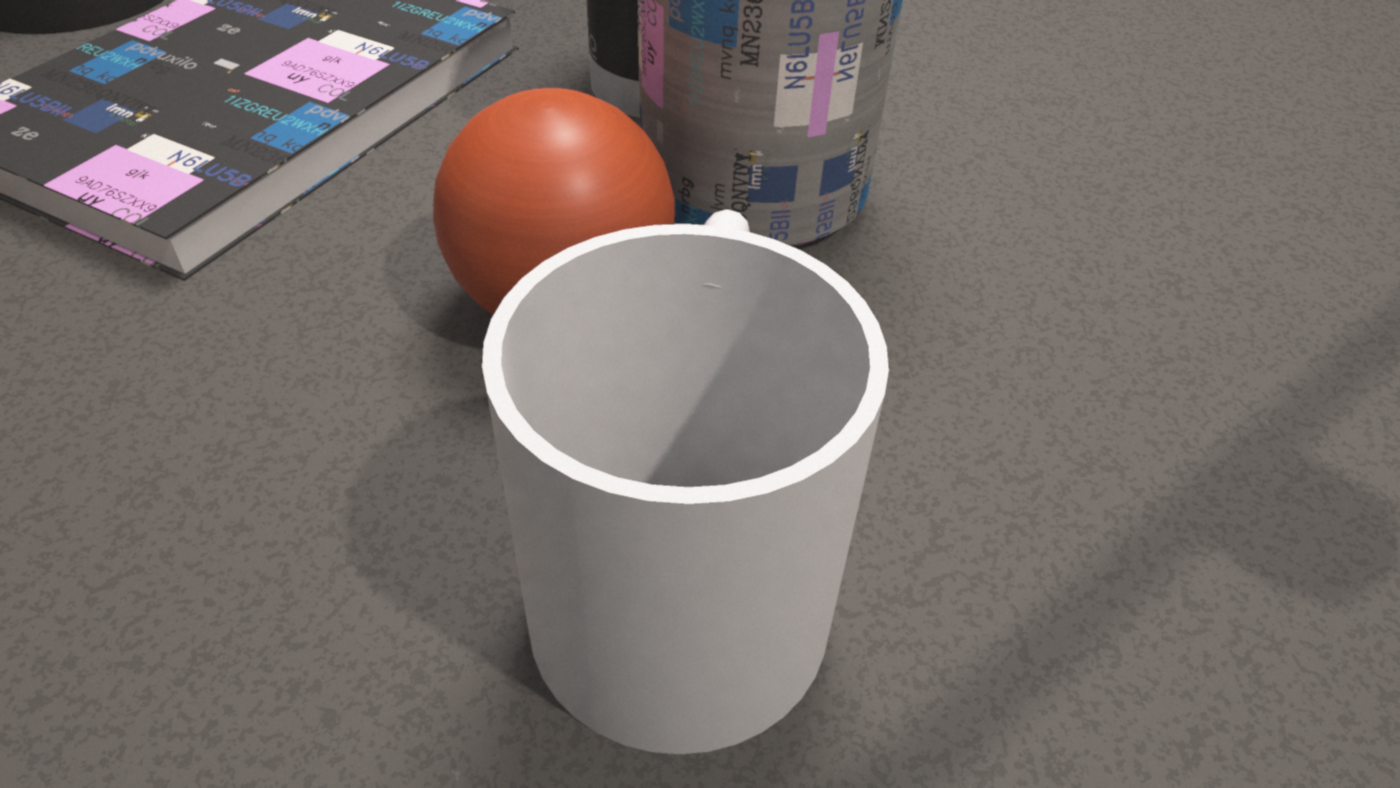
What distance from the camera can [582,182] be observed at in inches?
9.79

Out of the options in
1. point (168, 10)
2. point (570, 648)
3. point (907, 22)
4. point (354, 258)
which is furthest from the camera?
point (907, 22)

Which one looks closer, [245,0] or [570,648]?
[570,648]

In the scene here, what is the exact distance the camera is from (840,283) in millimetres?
183

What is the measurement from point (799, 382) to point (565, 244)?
78mm

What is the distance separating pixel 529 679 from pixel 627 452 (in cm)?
5.5

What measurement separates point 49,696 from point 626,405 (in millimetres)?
136

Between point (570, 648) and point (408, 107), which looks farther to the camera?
point (408, 107)

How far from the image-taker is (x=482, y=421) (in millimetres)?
269

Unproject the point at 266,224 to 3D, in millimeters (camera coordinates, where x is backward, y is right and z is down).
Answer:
(-327, -142, -56)

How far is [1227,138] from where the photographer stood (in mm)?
383

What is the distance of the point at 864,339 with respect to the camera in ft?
0.572

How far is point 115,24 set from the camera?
42.1 cm

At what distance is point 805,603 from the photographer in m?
0.181

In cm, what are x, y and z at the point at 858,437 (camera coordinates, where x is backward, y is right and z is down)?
(-15.7, 2.5, 0.7)

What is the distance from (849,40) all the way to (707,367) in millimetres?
114

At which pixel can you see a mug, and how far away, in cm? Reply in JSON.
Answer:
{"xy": [688, 406], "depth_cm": 22.7}

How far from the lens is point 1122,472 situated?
0.864 ft
